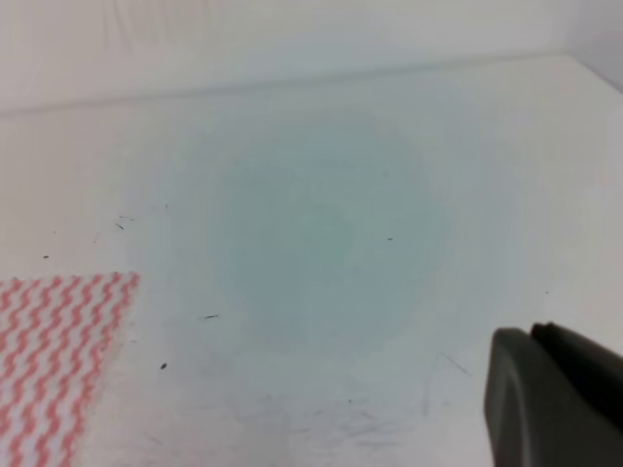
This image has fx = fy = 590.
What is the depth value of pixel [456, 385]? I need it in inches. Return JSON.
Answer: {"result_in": 12.5}
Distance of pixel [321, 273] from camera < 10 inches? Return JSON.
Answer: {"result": false}
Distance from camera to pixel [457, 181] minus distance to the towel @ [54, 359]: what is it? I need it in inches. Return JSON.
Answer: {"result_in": 5.2}
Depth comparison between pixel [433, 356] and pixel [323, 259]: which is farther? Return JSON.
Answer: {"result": "pixel [323, 259]"}
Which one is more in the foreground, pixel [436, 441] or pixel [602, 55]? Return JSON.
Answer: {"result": "pixel [436, 441]"}
